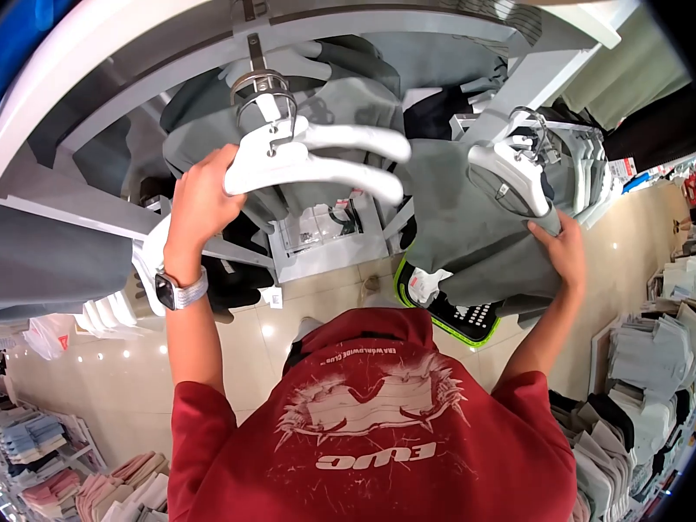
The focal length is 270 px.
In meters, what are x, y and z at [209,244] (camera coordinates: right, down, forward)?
(-0.781, -0.096, 1.365)

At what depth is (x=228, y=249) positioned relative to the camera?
1356mm

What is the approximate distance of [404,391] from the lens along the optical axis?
288mm

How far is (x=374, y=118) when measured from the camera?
470mm

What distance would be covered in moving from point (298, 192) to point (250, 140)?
23.96 inches

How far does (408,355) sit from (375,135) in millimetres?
330

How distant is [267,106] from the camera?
165mm

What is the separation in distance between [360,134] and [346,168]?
0.059 meters

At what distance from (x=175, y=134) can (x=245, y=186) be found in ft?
0.733

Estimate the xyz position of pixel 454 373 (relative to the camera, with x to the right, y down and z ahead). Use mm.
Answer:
(132, 135, 284)

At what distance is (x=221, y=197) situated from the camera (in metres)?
0.262

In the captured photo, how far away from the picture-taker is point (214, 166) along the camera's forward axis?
24.7cm

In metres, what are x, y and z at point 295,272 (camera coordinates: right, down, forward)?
(-0.275, 0.062, 1.379)

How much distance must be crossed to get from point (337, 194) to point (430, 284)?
648 mm

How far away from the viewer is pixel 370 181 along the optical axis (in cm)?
38.4

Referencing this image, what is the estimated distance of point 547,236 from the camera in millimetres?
317

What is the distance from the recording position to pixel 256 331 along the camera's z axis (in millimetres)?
1363

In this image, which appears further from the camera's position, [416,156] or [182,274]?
[416,156]

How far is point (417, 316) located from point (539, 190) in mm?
351
